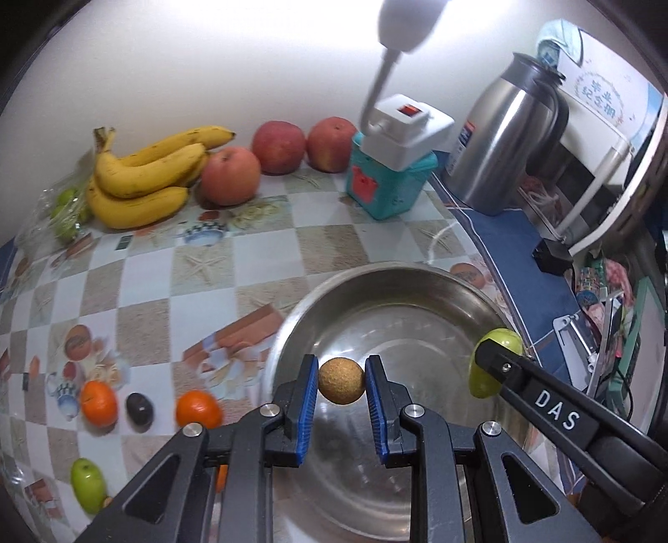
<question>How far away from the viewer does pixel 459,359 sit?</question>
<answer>21.6 cm.</answer>
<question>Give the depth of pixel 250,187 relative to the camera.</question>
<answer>25.4 cm.</answer>
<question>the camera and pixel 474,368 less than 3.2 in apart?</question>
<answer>No.</answer>
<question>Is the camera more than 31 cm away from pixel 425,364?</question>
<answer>No.</answer>
